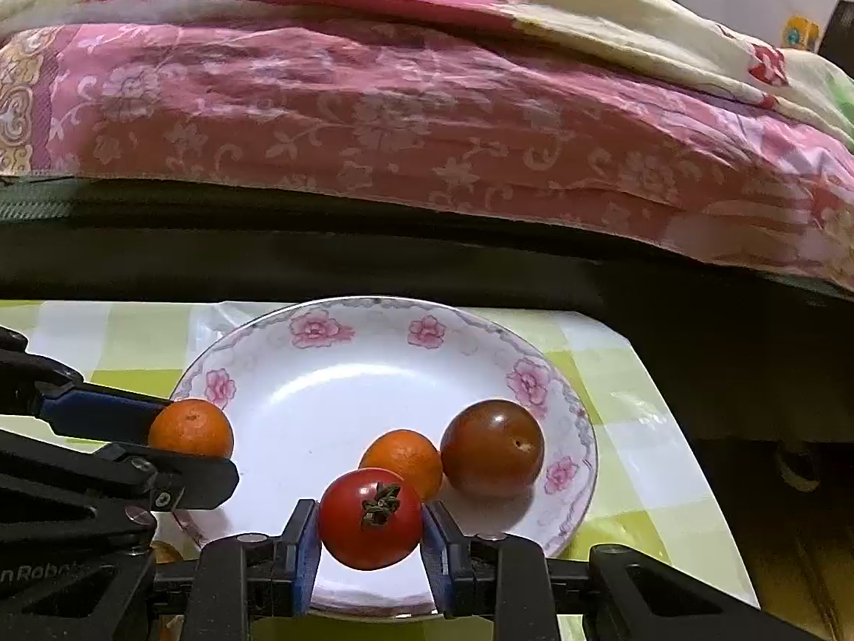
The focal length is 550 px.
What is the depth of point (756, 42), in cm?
32.7
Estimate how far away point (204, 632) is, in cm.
6.6
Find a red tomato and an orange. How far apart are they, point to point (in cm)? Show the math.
Red tomato: at (369, 515), depth: about 13.0 cm
Orange: at (410, 455), depth: about 20.4 cm
Difference in the image plane: about 1.5 cm
Depth difference = 20.4 - 13.0 = 7.4 cm
Total distance = sqrt(difference in the image plane^2 + depth difference^2) = sqrt(1.5^2 + 7.4^2) = 7.6 cm
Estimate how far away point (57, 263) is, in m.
0.325
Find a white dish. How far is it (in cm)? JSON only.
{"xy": [307, 382], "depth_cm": 27.4}
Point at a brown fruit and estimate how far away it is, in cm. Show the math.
Position in the image: (491, 448)
Edge pixels: (441, 449), (544, 449)
Apparent span = 544 - 441 = 103 px
Physical span: about 4.1 cm
Depth = focal length * physical span / apparent span = 550 * 4.1 / 103 = 21.9 cm
